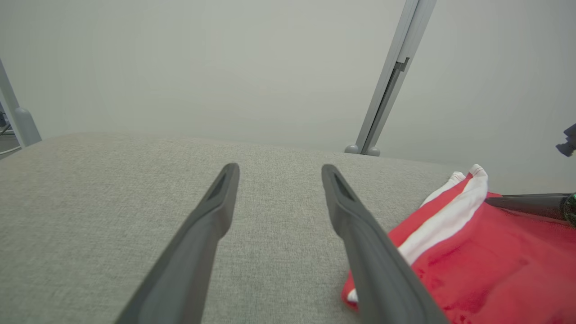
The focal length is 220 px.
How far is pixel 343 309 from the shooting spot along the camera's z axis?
0.152 metres

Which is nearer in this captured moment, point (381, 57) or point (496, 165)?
point (381, 57)

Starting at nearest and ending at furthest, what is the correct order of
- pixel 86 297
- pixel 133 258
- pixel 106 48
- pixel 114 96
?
pixel 86 297 → pixel 133 258 → pixel 106 48 → pixel 114 96

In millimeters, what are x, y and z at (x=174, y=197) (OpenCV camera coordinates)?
(-116, 44, 225)

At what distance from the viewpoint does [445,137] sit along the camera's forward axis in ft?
2.228

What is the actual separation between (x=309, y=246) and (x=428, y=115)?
2.052ft

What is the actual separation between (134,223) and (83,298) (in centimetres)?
6.4

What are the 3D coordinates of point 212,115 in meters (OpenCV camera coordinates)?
(-0.211, -0.110, 0.622)

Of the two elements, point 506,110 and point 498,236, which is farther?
point 506,110

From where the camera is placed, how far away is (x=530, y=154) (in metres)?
0.713

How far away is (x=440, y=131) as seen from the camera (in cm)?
66.7

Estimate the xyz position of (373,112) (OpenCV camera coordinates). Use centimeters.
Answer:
(24.5, -12.1, 63.3)

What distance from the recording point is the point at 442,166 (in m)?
0.369

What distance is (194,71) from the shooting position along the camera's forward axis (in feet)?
1.836

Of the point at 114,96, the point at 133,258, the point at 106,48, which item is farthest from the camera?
the point at 114,96

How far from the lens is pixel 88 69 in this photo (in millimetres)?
548

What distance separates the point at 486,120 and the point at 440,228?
64.7 cm

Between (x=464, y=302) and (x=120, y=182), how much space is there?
1.102 ft

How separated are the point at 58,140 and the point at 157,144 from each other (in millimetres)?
147

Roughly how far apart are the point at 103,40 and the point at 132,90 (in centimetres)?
12.6

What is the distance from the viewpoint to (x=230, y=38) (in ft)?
1.718

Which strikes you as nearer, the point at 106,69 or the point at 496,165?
the point at 106,69

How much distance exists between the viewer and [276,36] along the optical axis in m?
0.524
